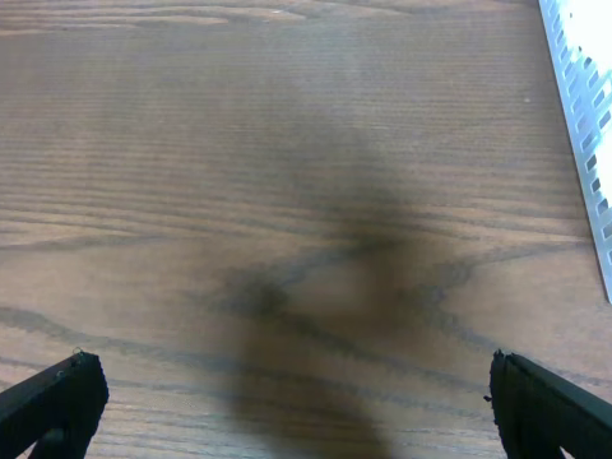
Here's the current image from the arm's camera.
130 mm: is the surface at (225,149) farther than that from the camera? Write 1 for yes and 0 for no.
1
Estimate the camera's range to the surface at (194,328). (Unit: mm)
About 228 mm from the camera.
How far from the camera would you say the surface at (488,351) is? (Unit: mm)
Roughly 211 mm from the viewpoint.
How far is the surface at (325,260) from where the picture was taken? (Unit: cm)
The surface at (325,260) sits about 23.7 cm away.
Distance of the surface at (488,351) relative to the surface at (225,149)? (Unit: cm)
Somewhere around 19.5 cm.
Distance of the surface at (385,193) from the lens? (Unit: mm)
Roughly 251 mm from the viewpoint.
